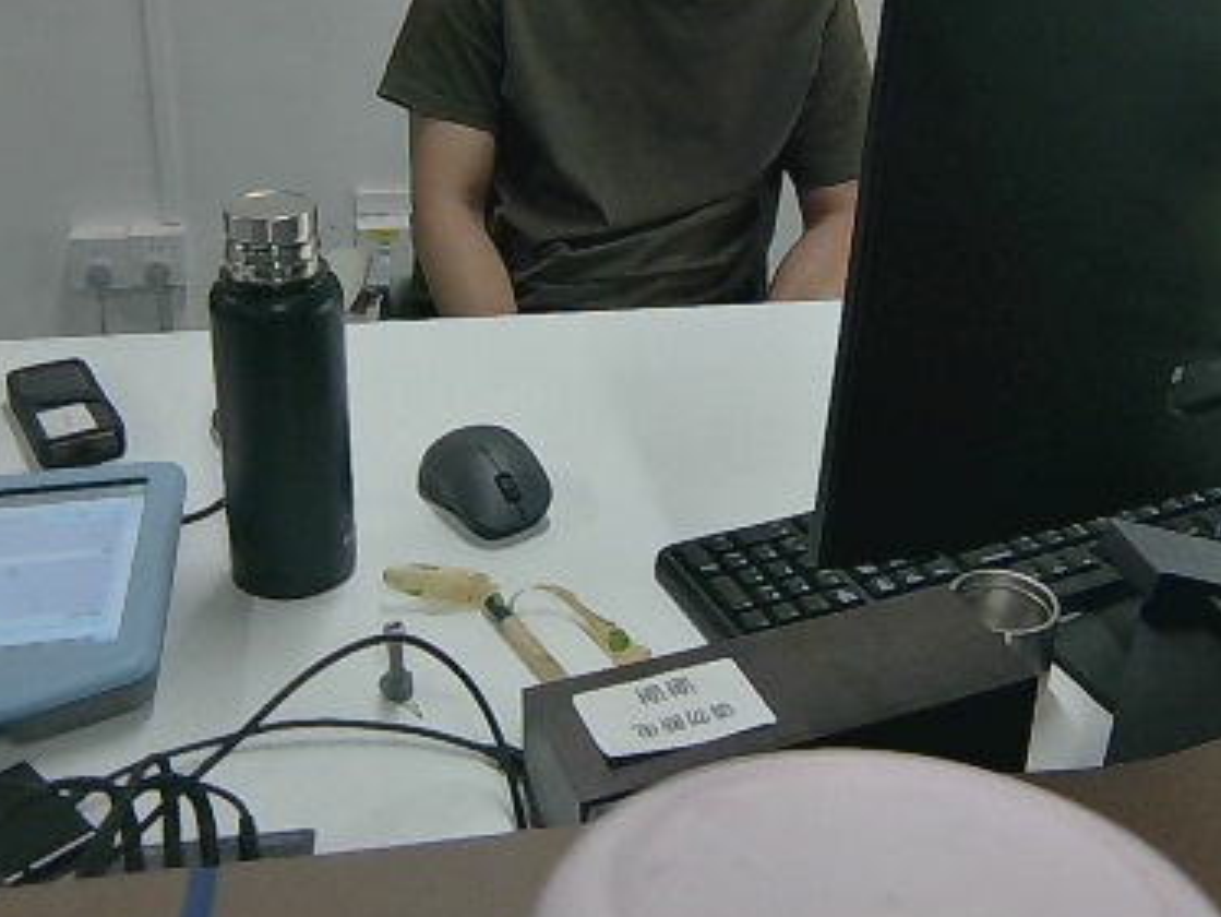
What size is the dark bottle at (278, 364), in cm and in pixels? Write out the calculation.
Physical size ≈ 23.1 cm
Edges: (269, 191), (292, 596)
Size in pixels = √((292 - 269)² + (596 - 191)²) = 406 px
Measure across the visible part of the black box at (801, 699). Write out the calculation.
Physical size ≈ 23.7 cm
Edges: (525, 731), (1036, 672)
Size in pixels = √((1036 - 525)² + (731 - 672)²) = 514 px
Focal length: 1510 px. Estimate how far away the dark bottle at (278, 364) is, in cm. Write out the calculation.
Depth = focal length × physical size / size in pixels = 1510 × 23.1 / 406 = 85.9 cm
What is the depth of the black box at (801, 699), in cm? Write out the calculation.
Depth = focal length × physical size / size in pixels = 1510 × 23.7 / 514 = 69.6 cm
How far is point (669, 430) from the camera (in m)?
1.06
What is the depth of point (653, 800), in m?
0.15
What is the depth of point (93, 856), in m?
0.57
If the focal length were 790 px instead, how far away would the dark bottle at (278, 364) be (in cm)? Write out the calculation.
Depth = focal length × physical size / size in pixels = 790 × 23.1 / 406 = 44.9 cm
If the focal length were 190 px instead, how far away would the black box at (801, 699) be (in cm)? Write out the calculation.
Depth = focal length × physical size / size in pixels = 190 × 23.7 / 514 = 8.8 cm
